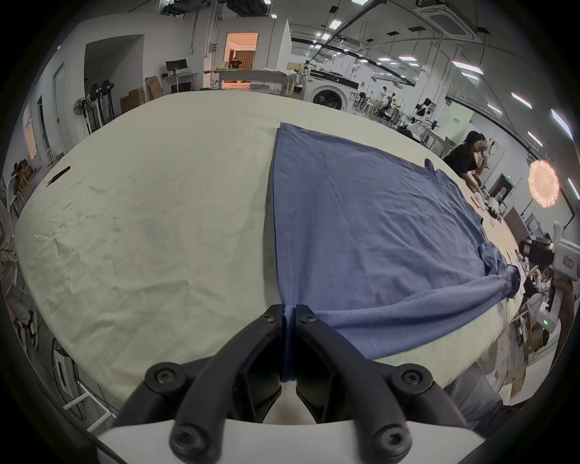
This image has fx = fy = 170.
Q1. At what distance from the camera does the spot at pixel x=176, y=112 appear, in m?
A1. 0.372

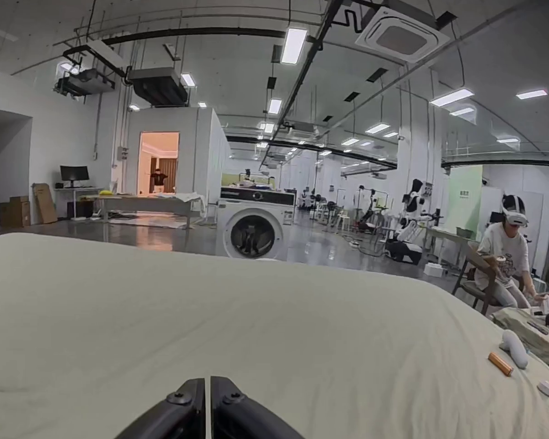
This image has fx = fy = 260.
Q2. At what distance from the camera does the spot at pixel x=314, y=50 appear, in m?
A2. 4.198

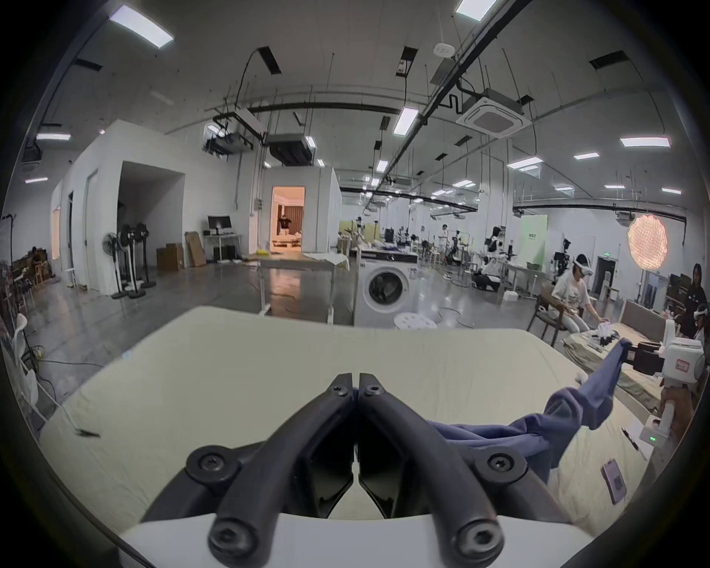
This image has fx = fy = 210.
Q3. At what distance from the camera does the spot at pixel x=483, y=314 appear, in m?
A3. 2.850

